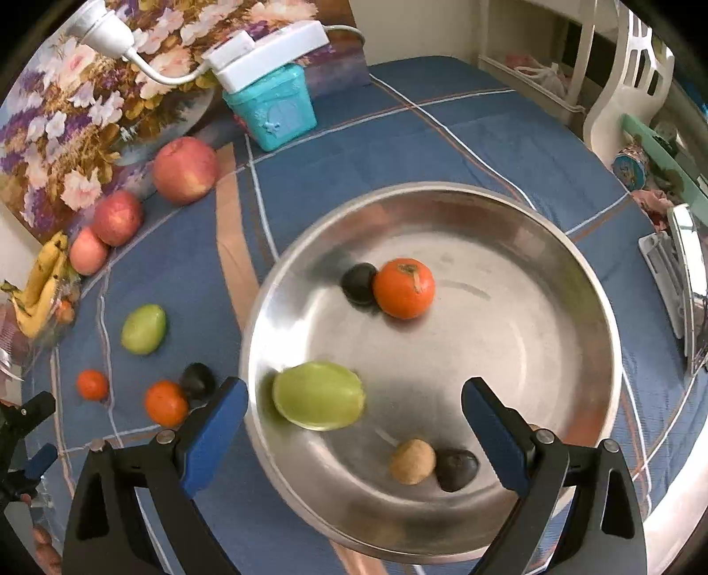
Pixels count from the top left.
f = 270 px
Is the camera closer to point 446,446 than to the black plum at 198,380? Yes
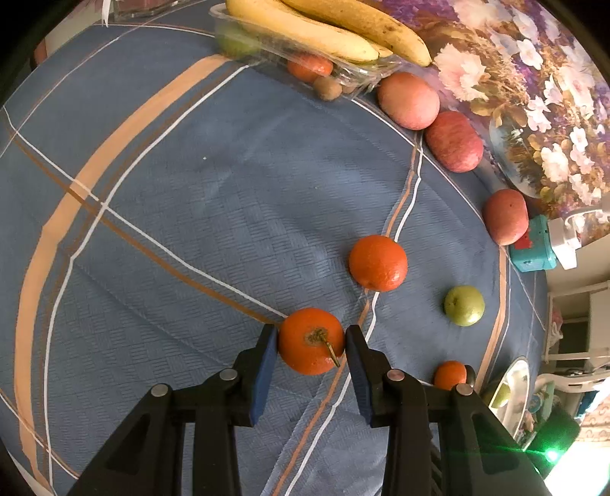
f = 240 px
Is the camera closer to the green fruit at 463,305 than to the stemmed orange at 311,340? No
